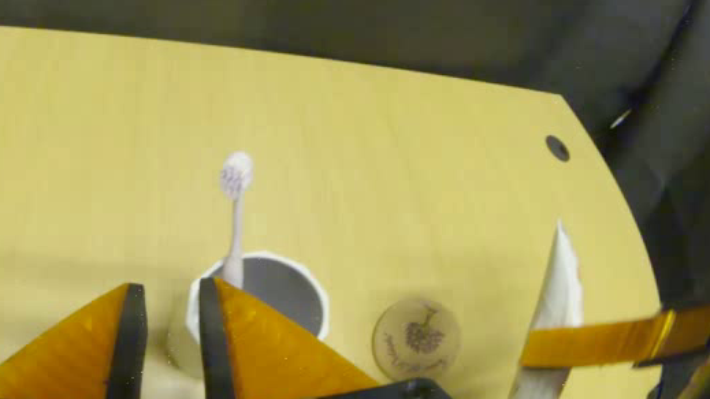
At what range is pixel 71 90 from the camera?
0.380 metres

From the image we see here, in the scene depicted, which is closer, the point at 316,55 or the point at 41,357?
the point at 41,357

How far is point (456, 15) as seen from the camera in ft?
2.089

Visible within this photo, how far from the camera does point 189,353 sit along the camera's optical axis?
260mm

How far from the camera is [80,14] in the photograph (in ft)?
1.436

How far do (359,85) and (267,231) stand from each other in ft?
0.985

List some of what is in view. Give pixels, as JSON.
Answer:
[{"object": "pale cup", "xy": [270, 291]}]

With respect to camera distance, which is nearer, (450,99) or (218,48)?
(218,48)

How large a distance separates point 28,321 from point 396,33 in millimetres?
632

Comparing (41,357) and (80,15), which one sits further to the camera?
(80,15)

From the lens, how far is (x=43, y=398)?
0.071 m

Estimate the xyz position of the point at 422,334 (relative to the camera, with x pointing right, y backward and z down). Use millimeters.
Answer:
(75, -404, 144)

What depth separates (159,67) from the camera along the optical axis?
455 millimetres

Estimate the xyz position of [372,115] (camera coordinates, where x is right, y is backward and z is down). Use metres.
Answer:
(0.025, -0.559, -0.118)

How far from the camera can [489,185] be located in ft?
1.892

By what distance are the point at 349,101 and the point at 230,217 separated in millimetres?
261

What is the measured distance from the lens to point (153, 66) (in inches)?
17.85

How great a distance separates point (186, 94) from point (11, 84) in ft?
0.670
